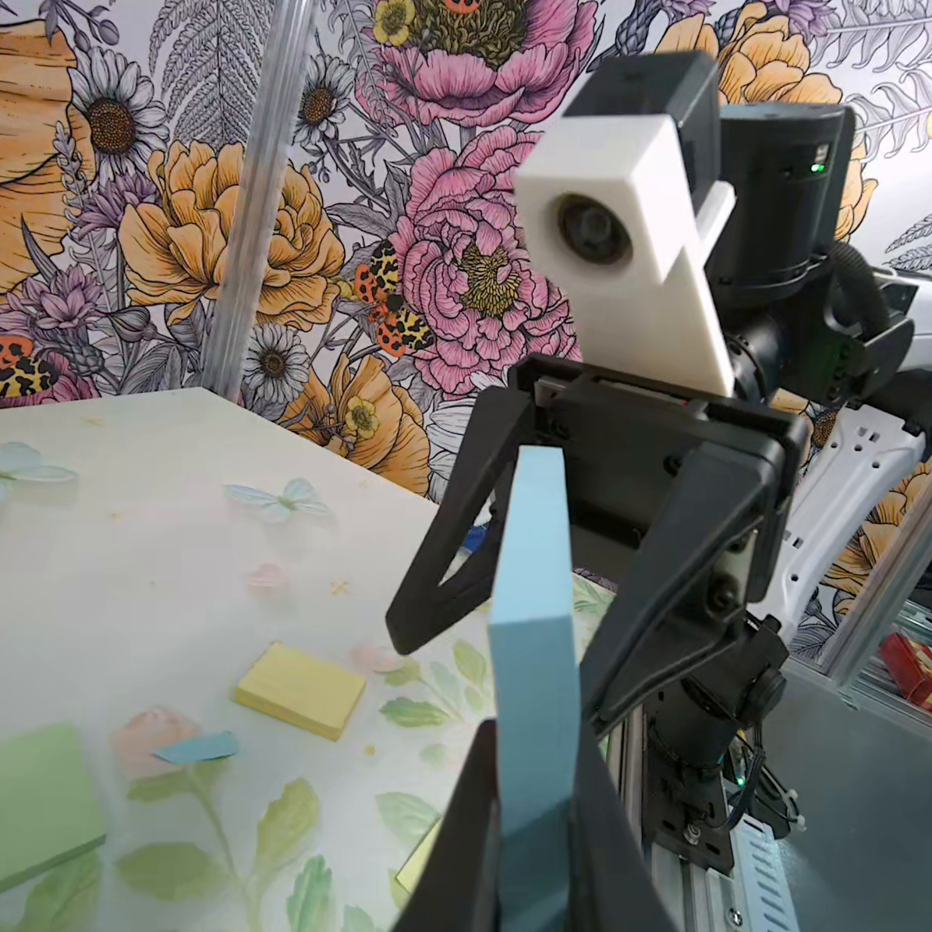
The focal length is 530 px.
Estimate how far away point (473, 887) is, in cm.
6.0
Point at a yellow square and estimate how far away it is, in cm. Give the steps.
Location: (292, 687)
Edge pixels: (250, 669), (352, 710)
Apparent span = √((352 - 250)² + (710 - 669)²) = 110 px
Physical span ≈ 7.9 cm
Depth = focal length · physical span / apparent span = 530 · 7.9 / 110 = 38.1 cm
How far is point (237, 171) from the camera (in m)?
0.759
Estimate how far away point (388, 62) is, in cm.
71.7
